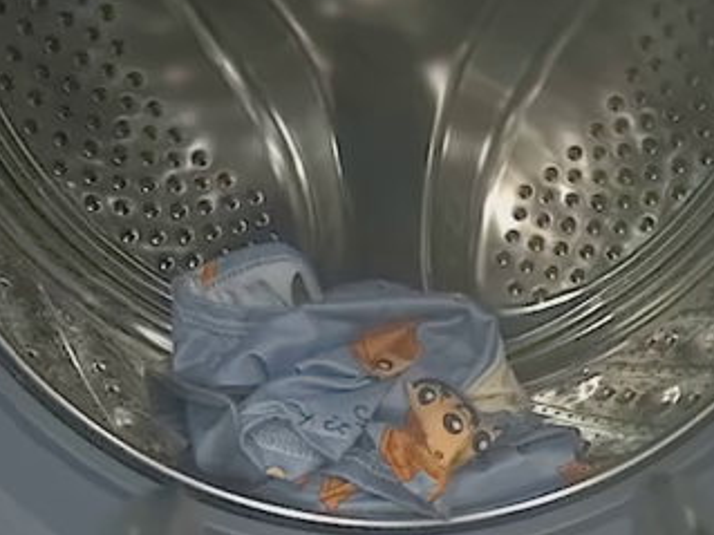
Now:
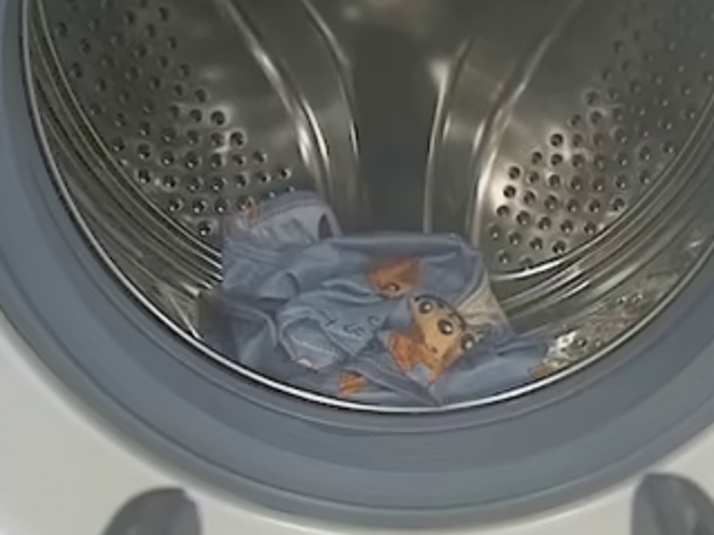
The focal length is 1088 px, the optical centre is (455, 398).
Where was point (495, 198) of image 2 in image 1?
[503, 221]
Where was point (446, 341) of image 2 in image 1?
[454, 441]
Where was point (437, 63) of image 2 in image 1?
[434, 67]
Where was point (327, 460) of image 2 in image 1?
out of view
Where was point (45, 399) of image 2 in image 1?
out of view
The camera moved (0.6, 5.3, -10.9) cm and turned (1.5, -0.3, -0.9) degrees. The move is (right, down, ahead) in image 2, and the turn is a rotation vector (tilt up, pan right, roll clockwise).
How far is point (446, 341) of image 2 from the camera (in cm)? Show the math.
In image 1: (454, 441)
Lens distortion: small
With the camera's turn undone = (454, 441) rotated by (-1.5, 0.3, 0.9) degrees = (459, 470)
Shift in y = 470 − 341 = 129 px
Pixels from centre = 470 − 398 = 72 px
Depth = (focal length × move down − pixels from centre × move ahead) ÷ shift = (1088 × 5.3 − 72 × (-10.9)) ÷ 129 = (5766.4 − (-784.8)) ÷ 129 = 6551.2 ÷ 129 = 50.8 cm
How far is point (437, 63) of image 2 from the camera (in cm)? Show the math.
In image 1: (434, 67)
Lens distortion: small
With the camera's turn undone = (434, 67) rotated by (-1.5, 0.3, 0.9) degrees = (445, 98)
Shift in y = 98 − 63 = 35 px
Pixels from centre = 98 − 398 = -300 px
Depth = (focal length × move down − pixels from centre × move ahead) ÷ shift = (1088 × 5.3 − (-300) × (-10.9)) ÷ 35 = (5766.4 − 3270) ÷ 35 = 2496.4 ÷ 35 = 71.3 cm
